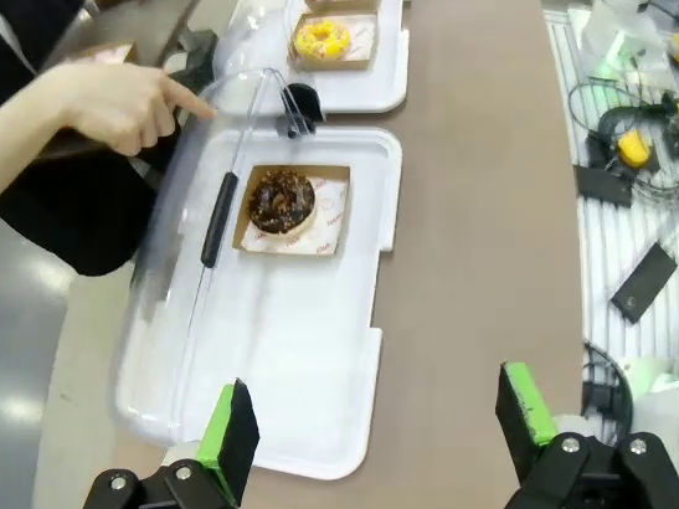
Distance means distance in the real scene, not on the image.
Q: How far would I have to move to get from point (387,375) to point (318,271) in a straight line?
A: roughly 15.7 centimeters
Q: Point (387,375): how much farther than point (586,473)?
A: roughly 42.9 centimeters
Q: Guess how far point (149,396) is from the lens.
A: roughly 37.6 centimeters
